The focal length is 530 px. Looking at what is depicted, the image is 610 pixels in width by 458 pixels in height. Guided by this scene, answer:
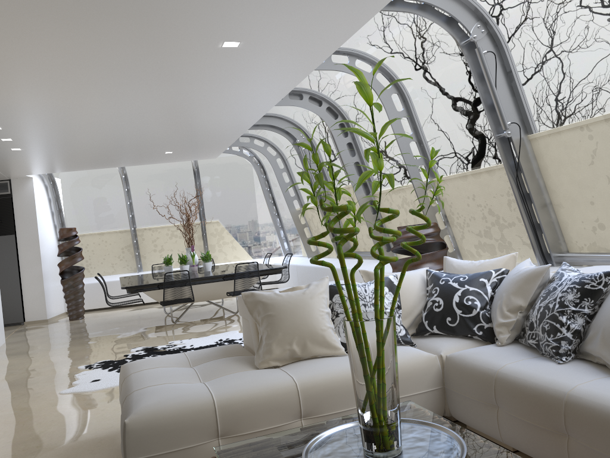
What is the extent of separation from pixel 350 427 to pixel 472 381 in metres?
0.98

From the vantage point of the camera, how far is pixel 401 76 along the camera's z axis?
599 centimetres

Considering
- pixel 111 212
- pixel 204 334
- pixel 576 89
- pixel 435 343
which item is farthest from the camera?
pixel 111 212

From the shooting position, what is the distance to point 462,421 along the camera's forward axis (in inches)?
122

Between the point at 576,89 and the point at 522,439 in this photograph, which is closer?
the point at 522,439

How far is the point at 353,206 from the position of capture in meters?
2.16

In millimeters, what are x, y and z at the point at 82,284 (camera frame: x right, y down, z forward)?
(-4403, 1102, 10455)

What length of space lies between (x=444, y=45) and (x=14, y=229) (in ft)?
29.8

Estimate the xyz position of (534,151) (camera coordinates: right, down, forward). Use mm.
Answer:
(2033, -688, 4676)

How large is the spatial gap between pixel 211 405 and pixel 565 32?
371cm

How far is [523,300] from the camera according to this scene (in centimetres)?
313

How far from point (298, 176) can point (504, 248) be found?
5335 mm

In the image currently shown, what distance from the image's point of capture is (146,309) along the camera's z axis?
36.1 ft

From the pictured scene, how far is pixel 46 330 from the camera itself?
941 cm

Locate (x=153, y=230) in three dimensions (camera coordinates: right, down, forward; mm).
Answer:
(-3414, 34, 11944)

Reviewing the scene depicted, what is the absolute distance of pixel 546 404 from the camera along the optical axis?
95.9 inches

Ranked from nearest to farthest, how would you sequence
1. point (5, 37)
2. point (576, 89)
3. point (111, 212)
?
point (5, 37) < point (576, 89) < point (111, 212)

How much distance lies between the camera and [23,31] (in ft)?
12.3

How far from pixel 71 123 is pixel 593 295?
6.04 metres

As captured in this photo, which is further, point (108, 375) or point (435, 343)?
point (108, 375)

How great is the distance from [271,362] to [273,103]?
4.08 meters

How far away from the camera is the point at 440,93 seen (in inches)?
221
